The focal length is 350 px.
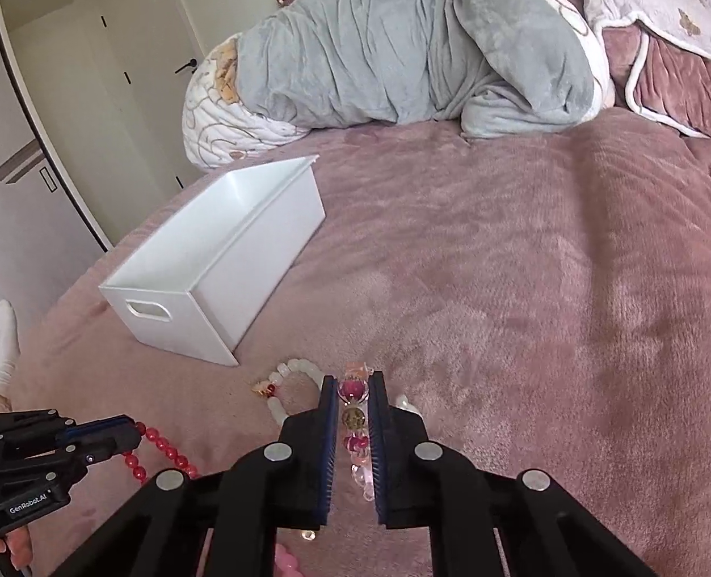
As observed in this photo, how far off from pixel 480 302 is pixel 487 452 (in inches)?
4.70

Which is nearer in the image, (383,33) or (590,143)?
(590,143)

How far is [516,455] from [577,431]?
40mm

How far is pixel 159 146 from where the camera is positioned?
2126mm

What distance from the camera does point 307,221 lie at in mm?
465

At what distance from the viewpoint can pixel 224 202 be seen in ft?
1.720

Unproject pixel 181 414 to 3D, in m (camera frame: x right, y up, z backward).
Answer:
(-0.163, -0.117, -0.282)

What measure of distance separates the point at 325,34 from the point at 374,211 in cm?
53.1

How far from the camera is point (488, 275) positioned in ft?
0.893

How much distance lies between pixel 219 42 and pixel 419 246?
69.78 inches

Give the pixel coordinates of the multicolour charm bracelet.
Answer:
(355, 423)

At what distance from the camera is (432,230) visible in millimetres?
361

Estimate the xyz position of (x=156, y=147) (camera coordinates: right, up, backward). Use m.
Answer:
(-1.469, 1.053, -2.133)

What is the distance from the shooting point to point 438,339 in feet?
0.805

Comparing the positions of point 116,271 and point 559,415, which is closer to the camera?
point 559,415

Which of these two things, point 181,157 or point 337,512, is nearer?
point 337,512

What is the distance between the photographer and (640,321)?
183 mm

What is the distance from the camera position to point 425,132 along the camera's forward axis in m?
0.658
